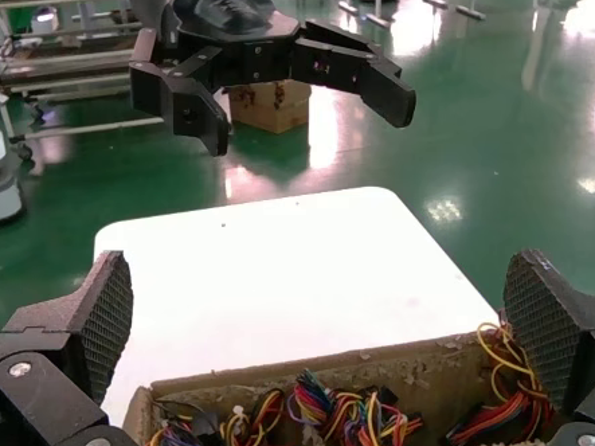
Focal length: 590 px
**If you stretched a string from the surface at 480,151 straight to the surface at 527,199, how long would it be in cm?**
Approximately 46 cm.

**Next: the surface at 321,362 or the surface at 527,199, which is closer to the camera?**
Closer: the surface at 321,362

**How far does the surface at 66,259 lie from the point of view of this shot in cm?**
Somewhere near 214 cm.

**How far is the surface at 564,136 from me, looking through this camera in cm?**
Depth: 294 cm.

